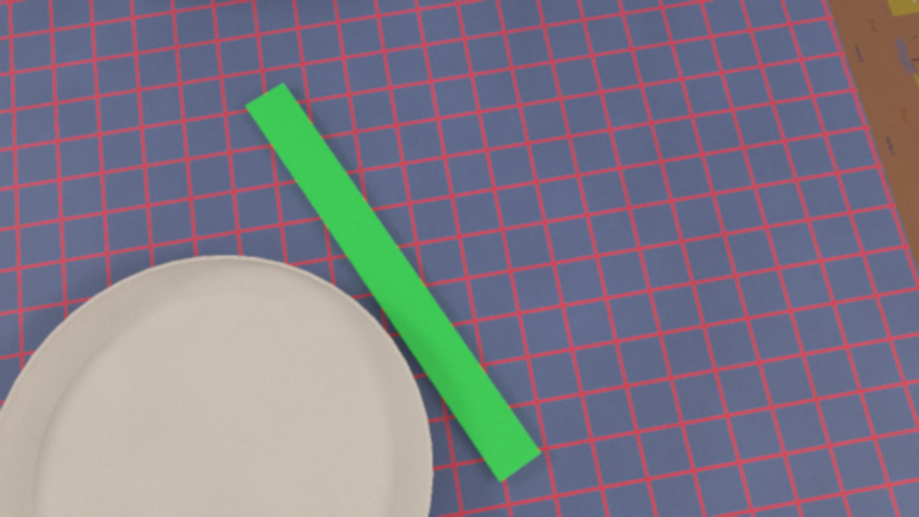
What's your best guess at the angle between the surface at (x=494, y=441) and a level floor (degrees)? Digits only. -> 0
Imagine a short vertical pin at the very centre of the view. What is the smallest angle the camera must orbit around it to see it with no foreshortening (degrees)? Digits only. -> 74
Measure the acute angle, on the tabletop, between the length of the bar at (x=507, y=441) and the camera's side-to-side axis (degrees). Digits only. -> 56
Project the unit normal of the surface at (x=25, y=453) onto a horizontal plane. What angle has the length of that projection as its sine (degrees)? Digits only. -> 26
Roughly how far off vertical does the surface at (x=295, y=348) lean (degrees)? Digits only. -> 90
